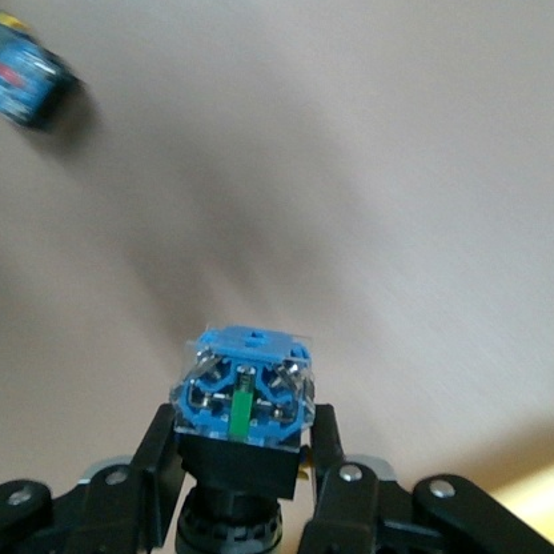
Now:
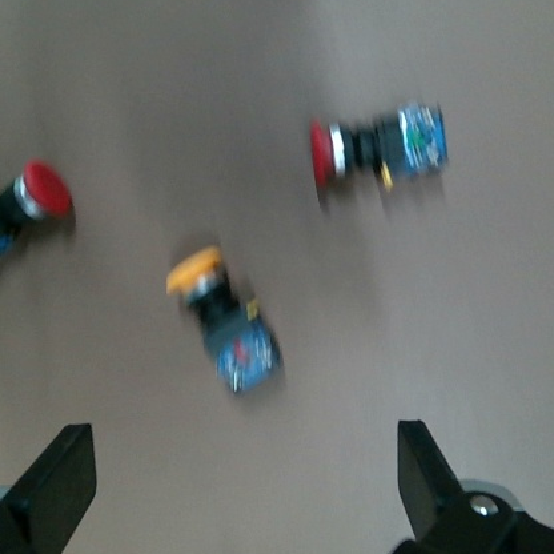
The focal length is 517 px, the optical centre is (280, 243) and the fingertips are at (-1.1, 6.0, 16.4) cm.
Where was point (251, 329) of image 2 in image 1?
[13, 39]
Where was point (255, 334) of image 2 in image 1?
[20, 45]
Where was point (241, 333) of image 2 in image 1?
[0, 46]
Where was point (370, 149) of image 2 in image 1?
out of view
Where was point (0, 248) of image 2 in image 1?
out of view
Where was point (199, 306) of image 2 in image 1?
out of view
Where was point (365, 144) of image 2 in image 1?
out of view
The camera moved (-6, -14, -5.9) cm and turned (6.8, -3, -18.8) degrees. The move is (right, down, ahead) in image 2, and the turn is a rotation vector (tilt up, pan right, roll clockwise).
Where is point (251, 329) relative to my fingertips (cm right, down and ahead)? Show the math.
Match in image 1: (13, 39)
Lens distortion: small
With the camera's turn undone = (13, 39) rotated by (-6.8, 3, 18.8) degrees = (122, 45)
Parallax in y = 45 - 329 = -284 px
Pixels from centre = 45 - 243 = -198 px
Depth = (focal length * move down - pixels from centre * move ahead) / parallax = (517 * (-14) - (-198) * (-5.9)) / (-284) = (-7238 - 1168.2) / (-284) = -8406.2 / (-284) = 29.6 cm
Right of the camera = (x - centre x) * depth / focal length = (251 - 280) * 29.6 / 517 = -1.7 cm
Down from the camera = (y - centre y) * depth / focal length = (329 - 243) * 29.6 / 517 = 4.9 cm
From the fingertips = (right, down, depth) - fingertips = (-1.7, 4.9, 29.6) - (-1.1, 6.0, 16.4) = (-0.6, -1.1, 13.2) cm
Between the fingers? no
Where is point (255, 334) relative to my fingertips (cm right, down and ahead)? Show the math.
Match in image 1: (20, 45)
Lens distortion: small
With the camera's turn undone = (20, 45) rotated by (-6.8, 3, 18.8) degrees = (126, 52)
Parallax in y = 52 - 334 = -282 px
Pixels from centre = 52 - 243 = -191 px
Depth = (focal length * move down - pixels from centre * move ahead) / parallax = (517 * (-14) - (-191) * (-5.9)) / (-282) = (-7238 - 1126.9) / (-282) = -8364.9 / (-282) = 29.7 cm
Right of the camera = (x - centre x) * depth / focal length = (255 - 280) * 29.7 / 517 = -1.4 cm
Down from the camera = (y - centre y) * depth / focal length = (334 - 243) * 29.7 / 517 = 5.2 cm
From the fingertips = (right, down, depth) - fingertips = (-1.4, 5.2, 29.7) - (-1.1, 6.0, 16.4) = (-0.3, -0.8, 13.3) cm
Between the fingers? no
